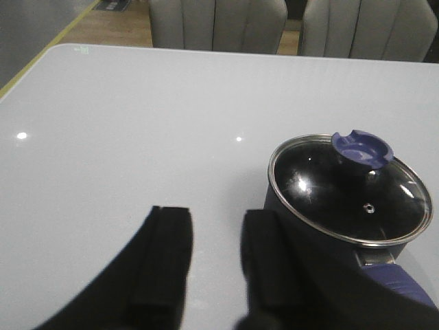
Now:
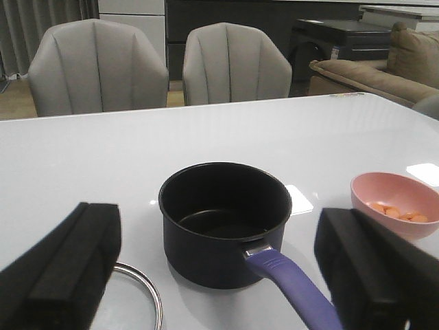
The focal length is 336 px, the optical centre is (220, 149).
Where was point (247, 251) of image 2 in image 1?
[364, 259]
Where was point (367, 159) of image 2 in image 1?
out of view
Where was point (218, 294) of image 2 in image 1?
hidden
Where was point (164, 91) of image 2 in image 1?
[279, 32]
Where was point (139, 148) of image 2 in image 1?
[247, 98]
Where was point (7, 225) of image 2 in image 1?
[120, 155]
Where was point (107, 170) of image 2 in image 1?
[213, 117]
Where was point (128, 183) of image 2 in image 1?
[233, 136]
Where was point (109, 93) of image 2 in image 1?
[221, 28]
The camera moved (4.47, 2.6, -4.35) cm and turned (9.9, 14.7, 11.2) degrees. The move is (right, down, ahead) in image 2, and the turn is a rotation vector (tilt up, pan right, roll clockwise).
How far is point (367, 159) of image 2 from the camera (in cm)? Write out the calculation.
Same point in image 1: out of view, so can't triangulate
Estimated depth: about 72.8 cm
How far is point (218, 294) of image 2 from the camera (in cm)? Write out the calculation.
Same point in image 1: hidden, so can't triangulate
Estimated depth: about 40.0 cm
